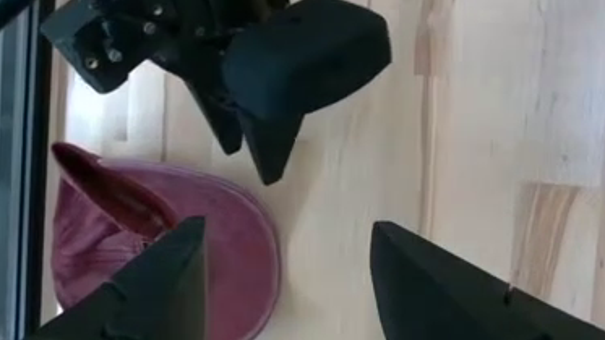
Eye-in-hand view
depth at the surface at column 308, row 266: 15.5 in
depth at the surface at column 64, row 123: 18.8 in
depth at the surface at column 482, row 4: 13.6 in
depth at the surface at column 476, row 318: 2.8 in
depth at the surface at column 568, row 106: 13.0 in
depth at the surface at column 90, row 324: 2.4 in
